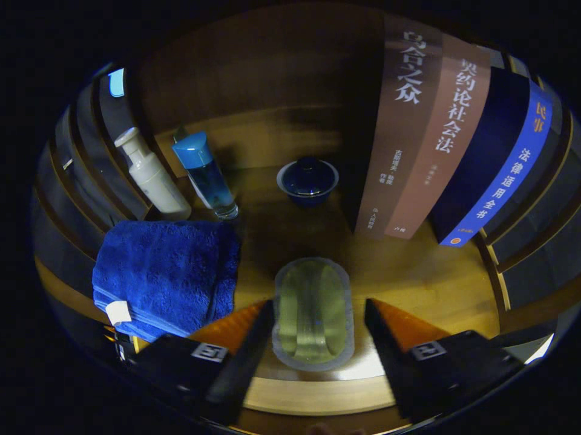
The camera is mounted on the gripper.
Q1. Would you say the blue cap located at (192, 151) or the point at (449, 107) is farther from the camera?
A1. blue cap located at (192, 151)

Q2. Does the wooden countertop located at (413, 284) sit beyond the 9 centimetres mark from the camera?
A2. yes

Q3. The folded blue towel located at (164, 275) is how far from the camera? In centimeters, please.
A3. 15.2

